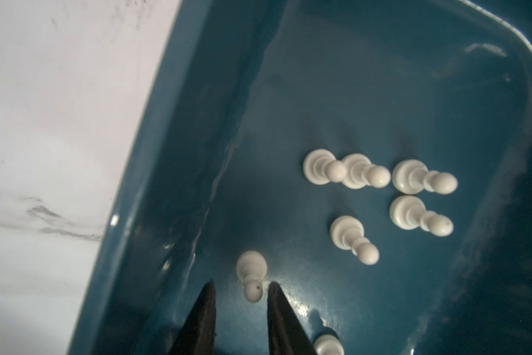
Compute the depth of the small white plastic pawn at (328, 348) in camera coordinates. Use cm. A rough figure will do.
11 centimetres.
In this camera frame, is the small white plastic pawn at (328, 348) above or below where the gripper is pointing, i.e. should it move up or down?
Down.
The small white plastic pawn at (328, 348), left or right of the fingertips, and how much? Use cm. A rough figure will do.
5 centimetres right.
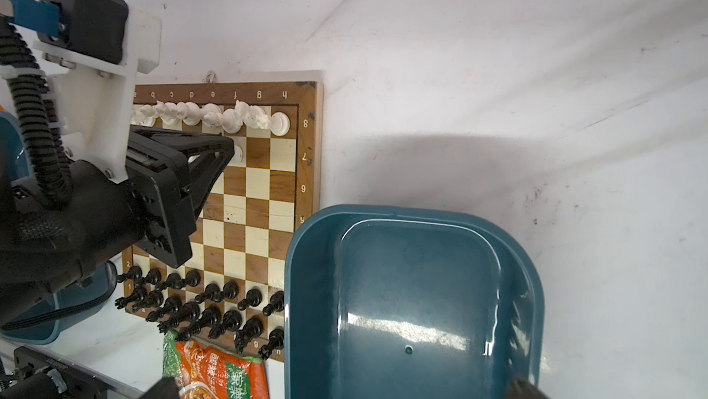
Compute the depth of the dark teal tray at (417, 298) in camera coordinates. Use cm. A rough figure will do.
27 centimetres.
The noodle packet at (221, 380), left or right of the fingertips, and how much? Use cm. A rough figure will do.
12 centimetres left.
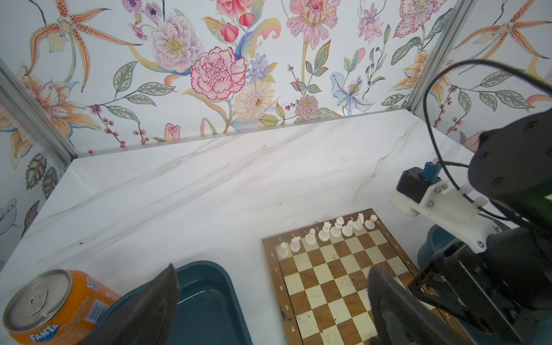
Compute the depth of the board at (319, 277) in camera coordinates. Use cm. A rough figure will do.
31 centimetres.
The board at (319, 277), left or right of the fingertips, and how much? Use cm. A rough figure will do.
8 centimetres right.
